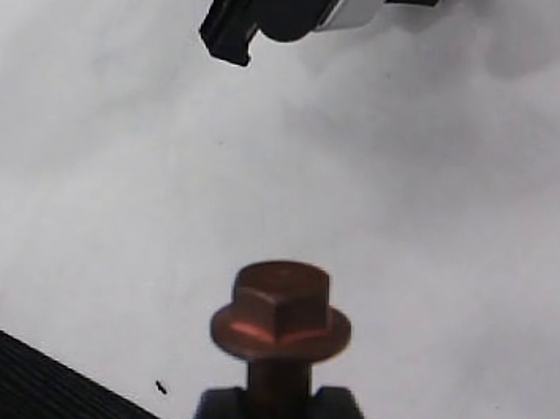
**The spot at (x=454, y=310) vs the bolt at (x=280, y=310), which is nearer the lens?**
the bolt at (x=280, y=310)

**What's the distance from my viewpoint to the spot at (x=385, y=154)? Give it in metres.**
0.365 metres

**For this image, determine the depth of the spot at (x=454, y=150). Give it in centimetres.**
35.2 centimetres

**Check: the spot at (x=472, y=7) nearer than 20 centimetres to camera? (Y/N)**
N

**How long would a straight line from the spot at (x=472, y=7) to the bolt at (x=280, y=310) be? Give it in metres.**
0.306 metres

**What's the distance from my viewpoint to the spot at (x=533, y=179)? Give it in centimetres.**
33.5 centimetres

